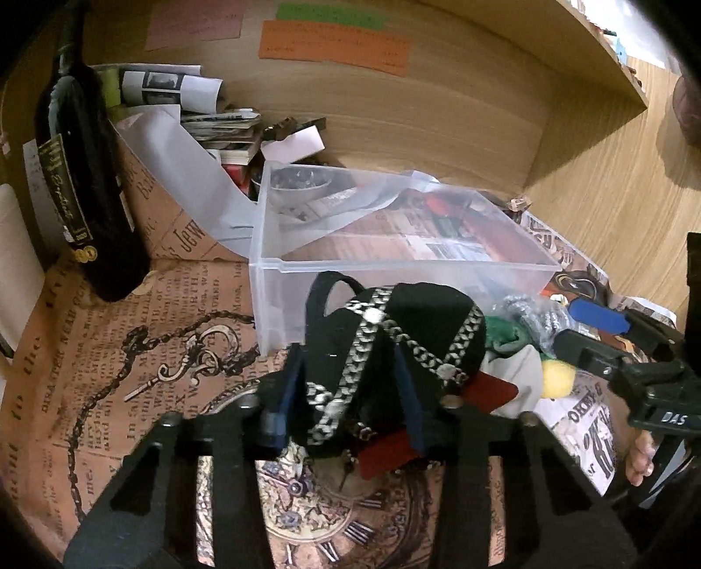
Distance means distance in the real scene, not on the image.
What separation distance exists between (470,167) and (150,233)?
497 millimetres

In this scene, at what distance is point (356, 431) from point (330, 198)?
0.865 ft

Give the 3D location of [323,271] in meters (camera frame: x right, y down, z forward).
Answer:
(-0.013, -0.005, 0.130)

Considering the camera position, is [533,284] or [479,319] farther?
[533,284]

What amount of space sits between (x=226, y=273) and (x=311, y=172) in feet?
0.420

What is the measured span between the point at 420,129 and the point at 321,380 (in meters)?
0.411

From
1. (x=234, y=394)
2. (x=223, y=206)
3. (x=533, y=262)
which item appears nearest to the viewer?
(x=234, y=394)

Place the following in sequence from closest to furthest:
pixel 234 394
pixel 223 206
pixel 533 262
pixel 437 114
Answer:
pixel 234 394 < pixel 533 262 < pixel 223 206 < pixel 437 114

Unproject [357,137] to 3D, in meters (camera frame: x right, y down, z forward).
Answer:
(0.011, -0.219, 0.365)

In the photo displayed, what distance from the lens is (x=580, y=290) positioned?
0.316 metres

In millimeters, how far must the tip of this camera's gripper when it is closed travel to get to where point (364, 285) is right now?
38

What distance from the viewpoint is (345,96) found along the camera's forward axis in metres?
0.318

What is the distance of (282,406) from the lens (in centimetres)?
7.5

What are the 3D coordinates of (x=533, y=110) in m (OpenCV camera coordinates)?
(0.353, -0.331, 0.346)

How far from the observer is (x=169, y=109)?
0.172 meters

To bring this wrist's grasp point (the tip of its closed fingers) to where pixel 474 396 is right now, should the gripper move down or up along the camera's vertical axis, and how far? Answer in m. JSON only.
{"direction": "down", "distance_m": 0.018}

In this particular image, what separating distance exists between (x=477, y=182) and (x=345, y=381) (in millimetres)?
490

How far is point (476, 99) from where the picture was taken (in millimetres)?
336

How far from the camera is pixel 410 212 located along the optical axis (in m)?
0.372

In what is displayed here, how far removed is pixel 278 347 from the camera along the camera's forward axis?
0.570ft

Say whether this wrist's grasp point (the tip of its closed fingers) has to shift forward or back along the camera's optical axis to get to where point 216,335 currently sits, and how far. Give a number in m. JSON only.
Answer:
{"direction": "forward", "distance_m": 0.045}

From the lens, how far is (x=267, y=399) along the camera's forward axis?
7.8 cm

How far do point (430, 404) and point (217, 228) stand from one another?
25.6cm

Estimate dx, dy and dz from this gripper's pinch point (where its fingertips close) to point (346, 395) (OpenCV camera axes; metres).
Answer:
(-0.001, 0.006, -0.038)

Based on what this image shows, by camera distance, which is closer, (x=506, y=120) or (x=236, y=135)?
(x=236, y=135)

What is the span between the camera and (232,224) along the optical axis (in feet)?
0.880

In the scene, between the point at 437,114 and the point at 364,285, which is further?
the point at 437,114
